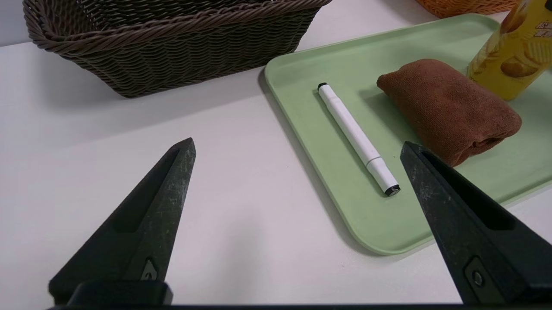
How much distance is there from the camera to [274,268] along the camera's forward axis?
0.228 m

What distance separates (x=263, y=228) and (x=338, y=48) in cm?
26.9

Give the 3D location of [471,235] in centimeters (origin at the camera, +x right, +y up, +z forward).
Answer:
(5.4, -2.2, 7.6)

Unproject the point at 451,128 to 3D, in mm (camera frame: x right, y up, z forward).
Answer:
(165, 26, 258)

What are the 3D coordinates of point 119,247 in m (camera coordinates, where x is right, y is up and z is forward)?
(-0.038, -0.022, 0.067)

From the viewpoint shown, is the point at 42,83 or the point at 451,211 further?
the point at 42,83

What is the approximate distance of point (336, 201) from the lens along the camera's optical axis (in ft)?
0.819

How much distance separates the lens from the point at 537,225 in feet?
0.830

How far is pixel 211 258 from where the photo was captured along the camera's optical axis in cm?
23.0

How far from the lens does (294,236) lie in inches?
9.54

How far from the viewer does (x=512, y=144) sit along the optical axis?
30.2 centimetres

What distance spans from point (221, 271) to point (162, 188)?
16.1 cm

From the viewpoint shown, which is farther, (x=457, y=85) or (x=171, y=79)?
(x=171, y=79)

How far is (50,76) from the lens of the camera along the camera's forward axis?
0.346 m

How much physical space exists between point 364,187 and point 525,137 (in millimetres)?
205

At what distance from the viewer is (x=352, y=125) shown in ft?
0.957

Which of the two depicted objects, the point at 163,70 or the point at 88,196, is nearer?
the point at 88,196

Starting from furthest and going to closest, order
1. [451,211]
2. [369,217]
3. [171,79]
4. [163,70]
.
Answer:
[171,79]
[163,70]
[369,217]
[451,211]

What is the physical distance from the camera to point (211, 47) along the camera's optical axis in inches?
11.73

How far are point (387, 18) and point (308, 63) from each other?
0.184 metres

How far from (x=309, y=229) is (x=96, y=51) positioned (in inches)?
9.42

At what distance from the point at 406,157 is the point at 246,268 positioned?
0.163 metres

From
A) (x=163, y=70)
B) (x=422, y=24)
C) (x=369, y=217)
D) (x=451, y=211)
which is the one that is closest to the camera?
(x=451, y=211)
